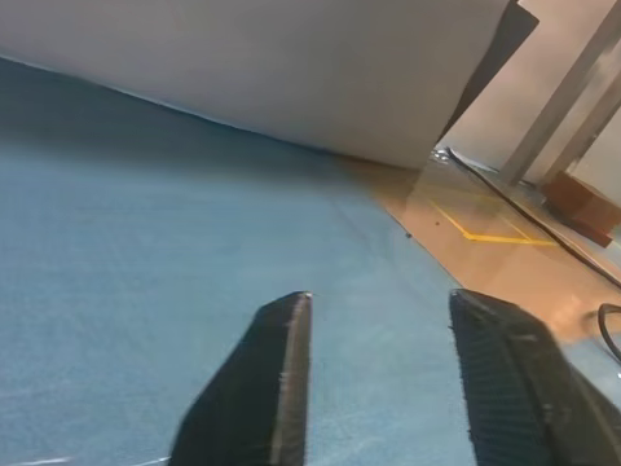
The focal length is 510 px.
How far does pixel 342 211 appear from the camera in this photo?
1.565ft

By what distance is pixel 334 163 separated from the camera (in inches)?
23.44

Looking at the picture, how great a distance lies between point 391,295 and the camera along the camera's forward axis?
1.231ft

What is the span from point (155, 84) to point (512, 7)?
402mm

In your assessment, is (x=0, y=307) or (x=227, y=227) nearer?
(x=0, y=307)

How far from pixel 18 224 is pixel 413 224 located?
1.184 ft

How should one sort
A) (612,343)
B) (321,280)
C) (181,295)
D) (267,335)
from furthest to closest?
(612,343)
(321,280)
(181,295)
(267,335)

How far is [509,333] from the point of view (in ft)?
0.25

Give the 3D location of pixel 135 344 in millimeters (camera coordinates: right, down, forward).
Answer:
(-81, 52, 235)

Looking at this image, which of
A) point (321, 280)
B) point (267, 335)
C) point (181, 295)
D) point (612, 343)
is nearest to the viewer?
point (267, 335)

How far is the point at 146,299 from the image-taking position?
10.44 inches

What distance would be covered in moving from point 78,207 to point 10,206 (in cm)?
3.6

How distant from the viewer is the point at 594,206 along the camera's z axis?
0.81m

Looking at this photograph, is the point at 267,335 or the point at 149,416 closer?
the point at 267,335

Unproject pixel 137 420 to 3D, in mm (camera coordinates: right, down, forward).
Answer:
(-69, 75, 199)

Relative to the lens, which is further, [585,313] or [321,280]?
[585,313]

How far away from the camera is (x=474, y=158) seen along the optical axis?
917 mm

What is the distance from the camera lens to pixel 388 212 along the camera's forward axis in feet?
1.72

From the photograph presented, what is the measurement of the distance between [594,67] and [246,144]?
640mm

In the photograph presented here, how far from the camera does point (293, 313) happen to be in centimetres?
8.4

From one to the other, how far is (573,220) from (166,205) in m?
0.71

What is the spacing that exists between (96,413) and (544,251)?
1.989ft

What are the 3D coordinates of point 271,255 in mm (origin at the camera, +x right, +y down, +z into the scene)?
(-27, 17, 356)
